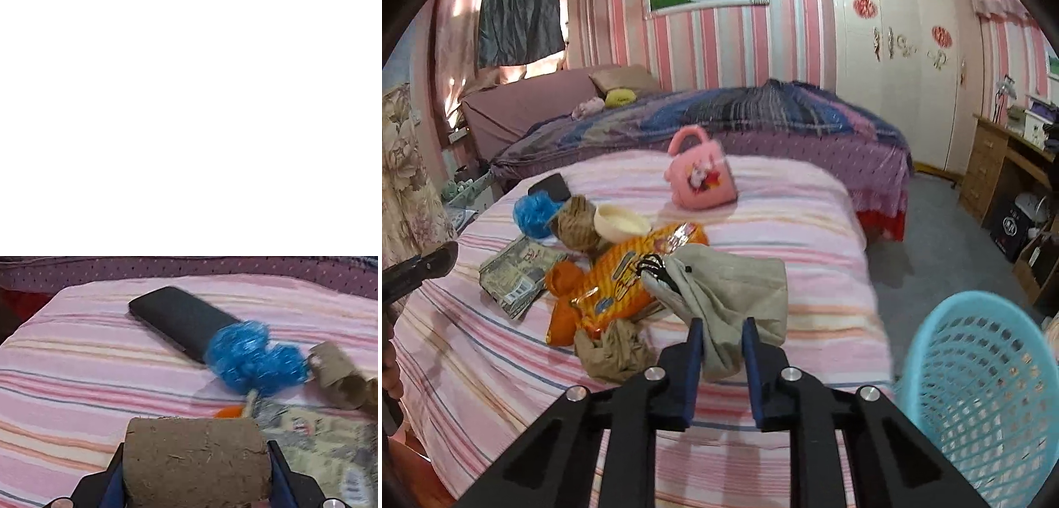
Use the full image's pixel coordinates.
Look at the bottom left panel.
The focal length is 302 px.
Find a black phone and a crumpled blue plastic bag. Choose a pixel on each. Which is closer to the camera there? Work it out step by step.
Black phone: pixel (182, 323), depth: about 34.3 cm
Crumpled blue plastic bag: pixel (255, 357), depth: about 25.2 cm
Depths: 25.2 < 34.3
Answer: crumpled blue plastic bag
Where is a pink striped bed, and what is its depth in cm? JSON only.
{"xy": [41, 406], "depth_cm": 25.0}
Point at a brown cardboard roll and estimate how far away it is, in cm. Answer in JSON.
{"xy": [194, 480], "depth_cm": 9.8}
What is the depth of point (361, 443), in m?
0.209
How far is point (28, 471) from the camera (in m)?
0.194
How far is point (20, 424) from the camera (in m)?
0.231
